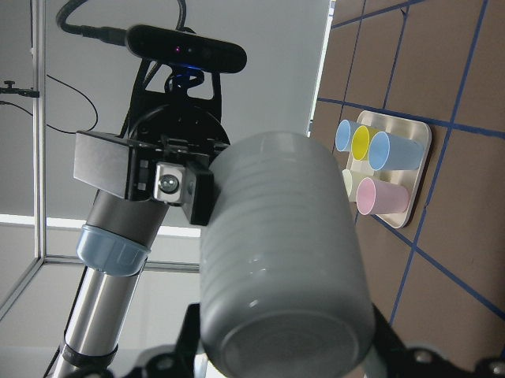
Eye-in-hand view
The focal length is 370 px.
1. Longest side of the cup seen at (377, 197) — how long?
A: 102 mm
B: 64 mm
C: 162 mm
A
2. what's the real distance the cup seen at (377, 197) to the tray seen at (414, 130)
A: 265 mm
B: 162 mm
B
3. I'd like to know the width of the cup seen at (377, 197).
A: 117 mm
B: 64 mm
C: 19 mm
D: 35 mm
B
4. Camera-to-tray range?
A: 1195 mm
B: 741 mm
B
